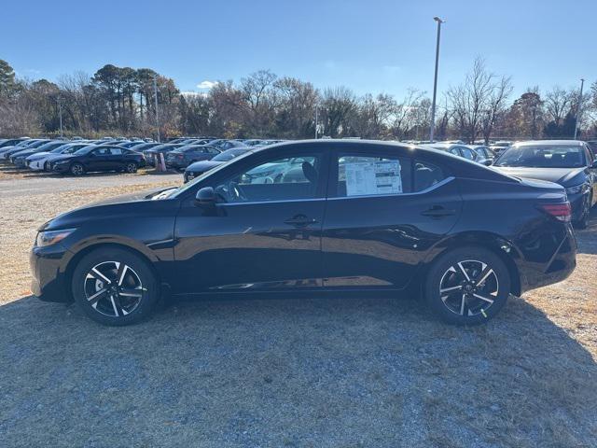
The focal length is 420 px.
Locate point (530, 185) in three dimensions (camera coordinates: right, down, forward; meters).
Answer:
(2.12, -0.35, 3.84)

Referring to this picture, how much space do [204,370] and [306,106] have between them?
207 feet

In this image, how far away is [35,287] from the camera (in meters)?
3.83

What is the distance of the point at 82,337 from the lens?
11.9ft

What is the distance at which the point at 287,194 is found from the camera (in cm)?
371

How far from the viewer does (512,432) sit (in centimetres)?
249

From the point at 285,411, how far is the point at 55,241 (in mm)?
2526

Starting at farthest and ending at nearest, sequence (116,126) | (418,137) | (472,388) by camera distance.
1. (116,126)
2. (418,137)
3. (472,388)

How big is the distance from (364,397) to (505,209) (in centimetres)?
207

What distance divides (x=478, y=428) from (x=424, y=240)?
155cm

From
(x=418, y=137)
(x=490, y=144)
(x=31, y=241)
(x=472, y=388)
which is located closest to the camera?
(x=472, y=388)

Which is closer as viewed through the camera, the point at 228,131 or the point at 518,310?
the point at 518,310

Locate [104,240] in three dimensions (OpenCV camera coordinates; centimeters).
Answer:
(-168, 14, 362)

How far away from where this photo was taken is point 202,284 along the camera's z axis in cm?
370

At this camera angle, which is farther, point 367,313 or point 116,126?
point 116,126

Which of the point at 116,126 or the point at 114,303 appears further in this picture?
the point at 116,126

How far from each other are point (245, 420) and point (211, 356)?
2.72ft

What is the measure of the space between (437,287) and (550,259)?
1068mm

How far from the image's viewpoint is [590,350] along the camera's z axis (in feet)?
11.1

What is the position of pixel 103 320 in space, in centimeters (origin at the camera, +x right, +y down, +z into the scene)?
(-175, 87, 376)

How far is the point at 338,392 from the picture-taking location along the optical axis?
9.39 ft

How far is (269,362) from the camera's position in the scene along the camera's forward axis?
3.22 m

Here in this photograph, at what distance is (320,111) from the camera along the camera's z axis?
6297cm
